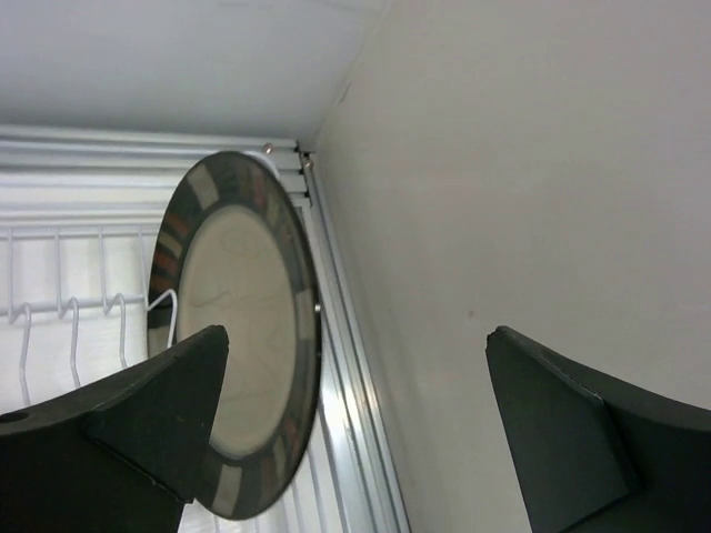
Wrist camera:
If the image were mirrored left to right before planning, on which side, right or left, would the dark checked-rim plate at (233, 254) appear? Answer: right
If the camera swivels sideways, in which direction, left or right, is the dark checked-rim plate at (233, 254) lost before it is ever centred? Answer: right
